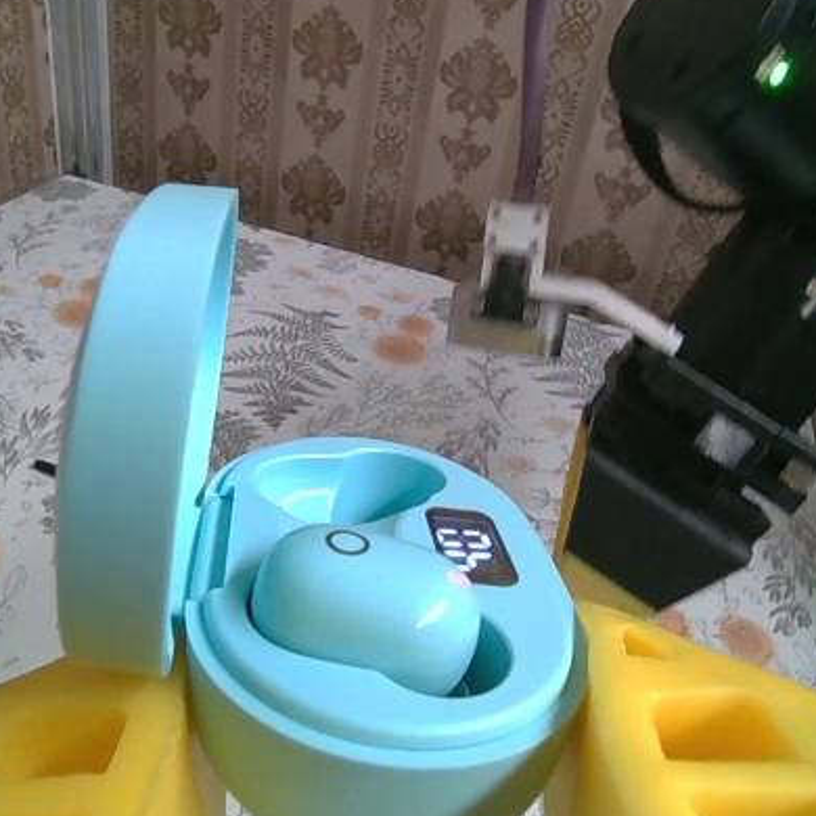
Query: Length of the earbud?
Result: ~0.020 m.
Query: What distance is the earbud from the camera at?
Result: ~0.070 m.
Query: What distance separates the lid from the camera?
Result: ~0.058 m.
